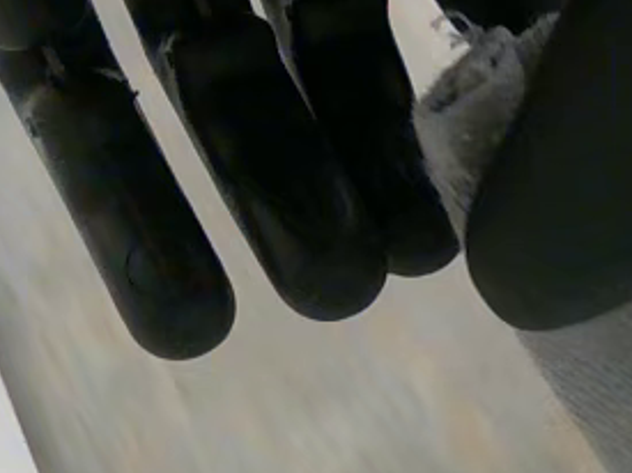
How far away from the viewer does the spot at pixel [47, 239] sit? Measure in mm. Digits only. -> 678
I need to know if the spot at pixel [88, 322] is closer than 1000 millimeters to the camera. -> Yes.
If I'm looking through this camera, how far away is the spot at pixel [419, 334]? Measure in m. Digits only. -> 0.587
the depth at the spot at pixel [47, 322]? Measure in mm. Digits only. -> 656
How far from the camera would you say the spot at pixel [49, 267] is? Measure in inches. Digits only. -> 26.4
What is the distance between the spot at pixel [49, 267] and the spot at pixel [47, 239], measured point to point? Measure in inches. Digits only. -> 0.8
